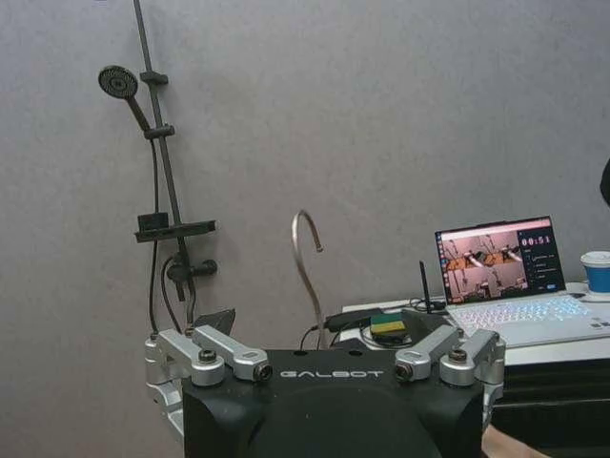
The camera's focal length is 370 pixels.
what's the real distance the spot at <78, 95> to the spot at <161, 255>
Report lengths in feet. Round it. Don't use digits. Two feet
Determine whether the spot at <493, 102> or the spot at <78, 95> is closer to the camera. The spot at <493, 102>
What depth would a depth sensor at the camera report for the spot at <58, 205>? Report lengths in feet. Round it. Don't use digits. Five feet
Tell me if the spot at <161, 255> is nearer to the camera than 3.2 feet. Reply YES or NO. NO
Checking: how far is the spot at <342, 217> from my camera right now? Report lengths in feet. Round it. Don't use digits. Four feet
The spot at <57, 364> vs the spot at <211, 42>: is the first one farther from the camera? Reply YES or NO. YES
Estimate how far the spot at <57, 364> lies from the spot at <211, 42> in the physical scene. Report lengths in feet. Round it. Don't use digits. Five feet
distance the spot at <342, 217> and the spot at <493, 102>
Report lengths in feet. Round it. Don't use digits. Two feet
